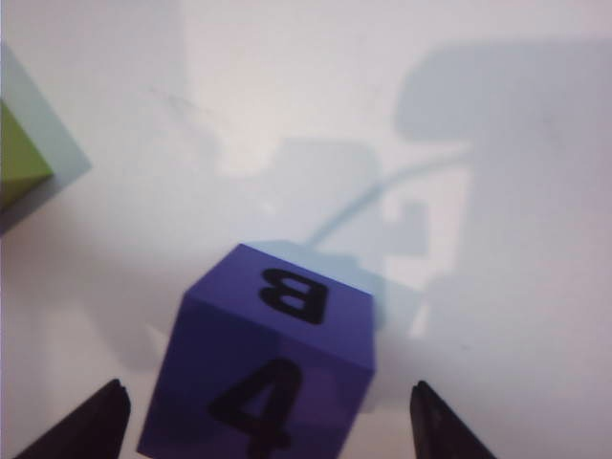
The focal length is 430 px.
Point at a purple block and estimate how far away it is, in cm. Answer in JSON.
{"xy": [266, 373], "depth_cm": 10.6}
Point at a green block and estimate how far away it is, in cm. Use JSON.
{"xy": [26, 169], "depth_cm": 14.7}
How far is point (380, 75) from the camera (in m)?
0.135
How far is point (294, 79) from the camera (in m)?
0.139
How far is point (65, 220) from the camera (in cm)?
16.2
